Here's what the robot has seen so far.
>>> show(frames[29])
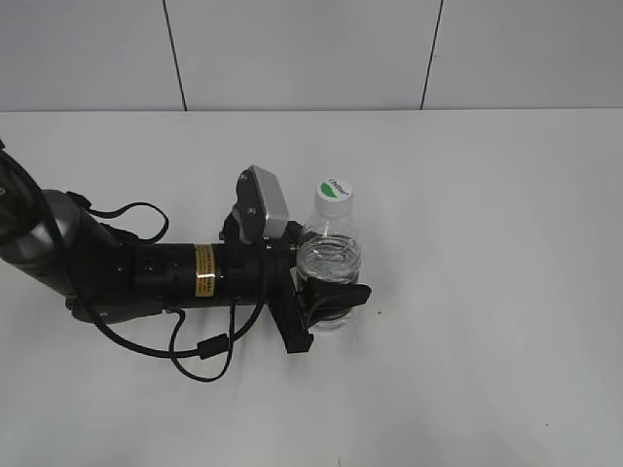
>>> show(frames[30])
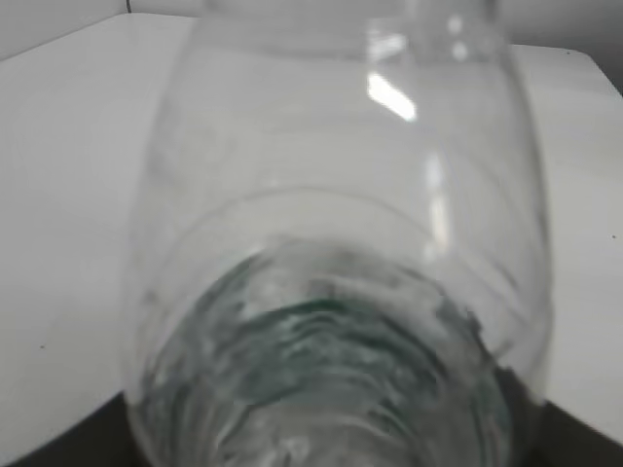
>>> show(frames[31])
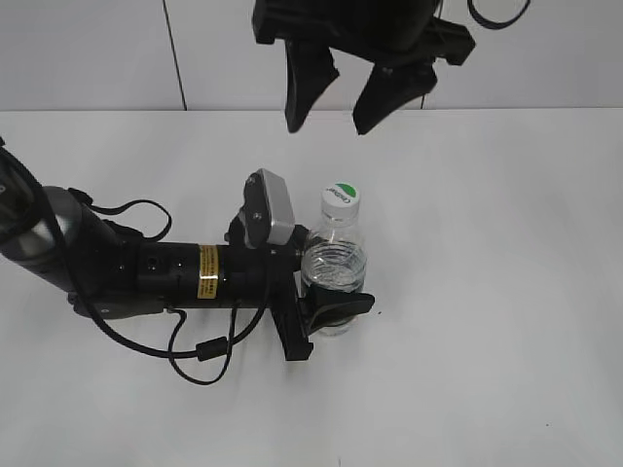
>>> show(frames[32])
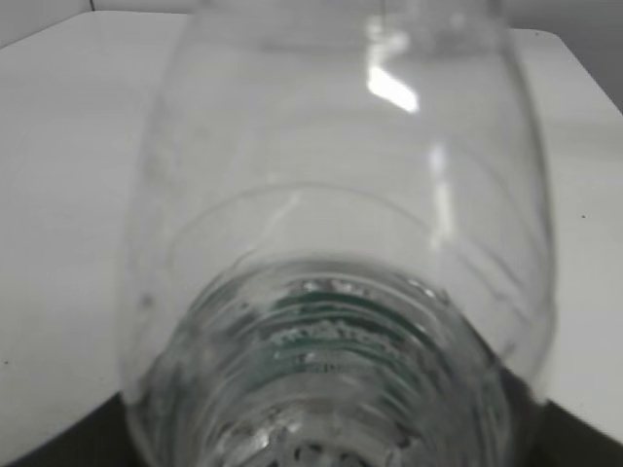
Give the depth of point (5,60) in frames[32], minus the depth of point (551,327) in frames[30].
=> 26.7 cm
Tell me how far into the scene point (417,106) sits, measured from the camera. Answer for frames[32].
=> 36.4 cm
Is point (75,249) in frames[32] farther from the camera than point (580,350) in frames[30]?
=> yes
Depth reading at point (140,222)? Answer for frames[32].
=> 25.8 cm
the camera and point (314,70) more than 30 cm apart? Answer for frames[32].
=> yes
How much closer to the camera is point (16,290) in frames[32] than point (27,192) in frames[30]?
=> 6.3 cm
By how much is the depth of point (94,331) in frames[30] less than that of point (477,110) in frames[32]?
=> 15.8 cm
